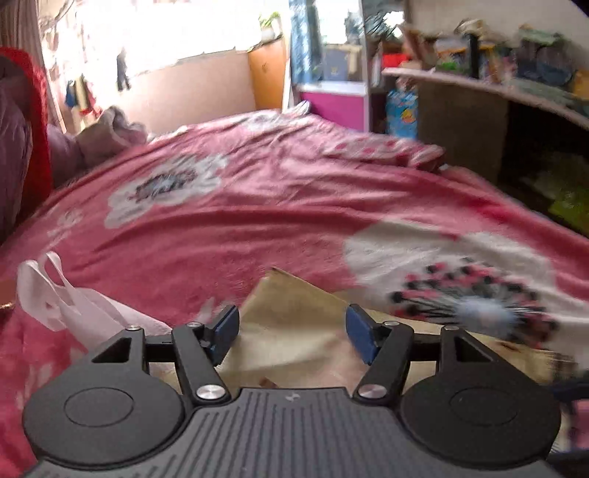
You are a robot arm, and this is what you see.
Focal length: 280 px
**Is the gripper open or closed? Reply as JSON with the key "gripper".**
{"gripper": "open"}

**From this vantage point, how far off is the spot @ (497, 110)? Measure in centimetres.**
57.2

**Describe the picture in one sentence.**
A black two-fingered gripper is held over a beige cloth and a white strip of fabric on a bed with a red floral cover, with cluttered shelves and a bright window behind.

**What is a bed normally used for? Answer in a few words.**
Sleeping and resting

